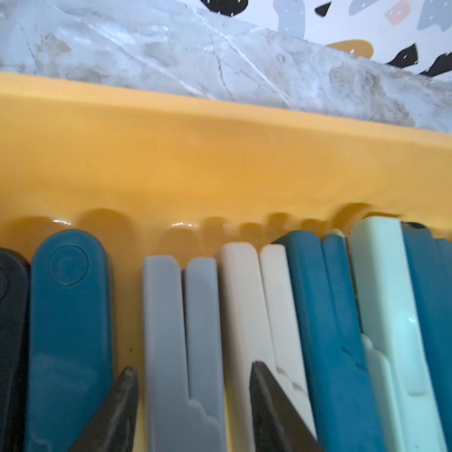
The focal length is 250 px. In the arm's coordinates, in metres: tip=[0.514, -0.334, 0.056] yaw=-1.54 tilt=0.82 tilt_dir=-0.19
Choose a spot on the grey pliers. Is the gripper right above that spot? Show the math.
Grey pliers: at (164, 324)
Where the gripper would land: (189, 378)
Offset right in the picture ≈ -0.009 m
Offset up in the picture ≈ 0.018 m
Picture right, in the arm's axes = (cos(yaw), sin(yaw)) = (cos(-1.54), sin(-1.54)) = (0.031, -1.000)
Picture up, in the arm's axes = (-sin(yaw), cos(yaw)) = (1.000, 0.031)
Move = offset right × picture right + offset up × picture up = -0.009 × (0.031, -1.000) + 0.018 × (1.000, 0.031) = (0.018, 0.010) m
New position = tip + move = (0.514, -0.334) + (0.018, 0.010) = (0.532, -0.324) m
Length of the move = √(0.018² + 0.010²) = 0.021 m
Lined up (within 0.02 m)? 0.021 ≥ 0.02, so no
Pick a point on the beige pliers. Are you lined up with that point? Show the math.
Beige pliers: at (258, 297)
Where the gripper would land: (189, 378)
Offset right in the picture ≈ 0.032 m
Offset up in the picture ≈ 0.029 m
Picture right, in the arm's axes = (cos(yaw), sin(yaw)) = (cos(-1.54), sin(-1.54)) = (0.031, -1.000)
Picture up, in the arm's axes = (-sin(yaw), cos(yaw)) = (1.000, 0.031)
Move = offset right × picture right + offset up × picture up = 0.032 × (0.031, -1.000) + 0.029 × (1.000, 0.031) = (0.030, -0.031) m
New position = tip + move = (0.514, -0.334) + (0.030, -0.031) = (0.544, -0.365) m
Length of the move = √(0.030² + (-0.031)²) = 0.043 m
Lined up (within 0.02 m)? 0.043 ≥ 0.02, so no
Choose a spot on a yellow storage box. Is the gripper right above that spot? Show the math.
Yellow storage box: at (106, 156)
Where the gripper would land: (189, 378)
Offset right in the picture ≈ -0.036 m
Offset up in the picture ≈ 0.075 m
Picture right, in the arm's axes = (cos(yaw), sin(yaw)) = (cos(-1.54), sin(-1.54)) = (0.031, -1.000)
Picture up, in the arm's axes = (-sin(yaw), cos(yaw)) = (1.000, 0.031)
Move = offset right × picture right + offset up × picture up = -0.036 × (0.031, -1.000) + 0.075 × (1.000, 0.031) = (0.074, 0.038) m
New position = tip + move = (0.514, -0.334) + (0.074, 0.038) = (0.588, -0.296) m
Length of the move = √(0.074² + 0.038²) = 0.083 m
Lined up (within 0.02 m)? 0.083 ≥ 0.02, so no
